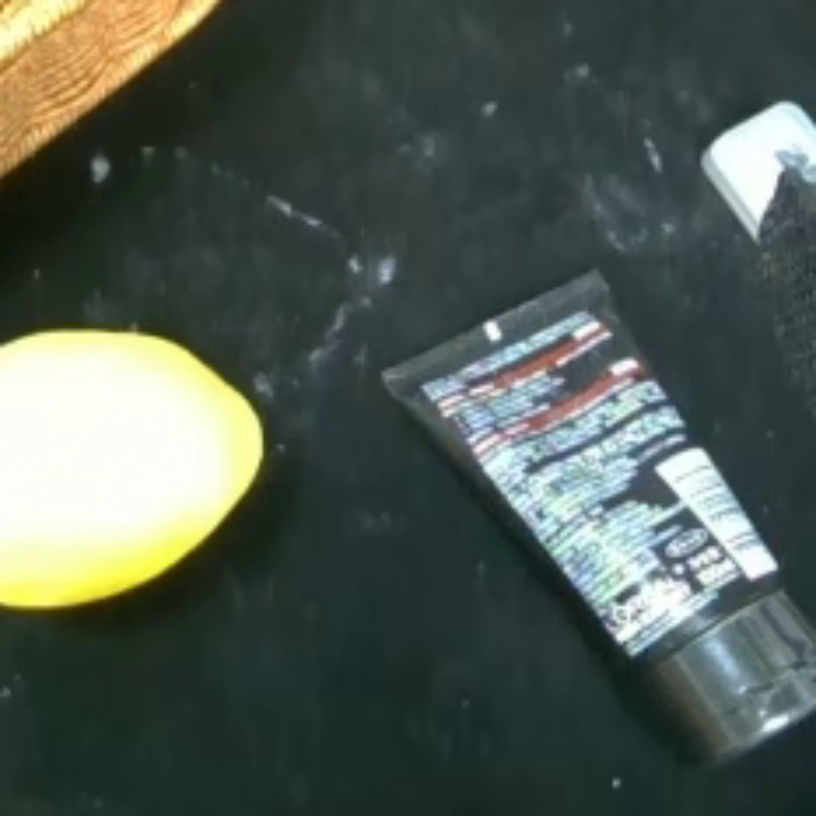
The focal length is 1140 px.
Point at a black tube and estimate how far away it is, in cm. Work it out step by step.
Location: (541, 400)
Edge pixels: (488, 322), (752, 748)
Size in the image = √((752 − 488)² + (748 − 322)²) = 501 px
Actual size ≈ 12.9 cm
Depth = focal length × actual size / size in the image = 1140 × 12.9 / 501 = 29.4 cm
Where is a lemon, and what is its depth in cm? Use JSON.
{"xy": [89, 432], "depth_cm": 26.0}
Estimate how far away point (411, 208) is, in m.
0.349
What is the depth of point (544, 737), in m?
0.301
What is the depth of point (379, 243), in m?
0.344
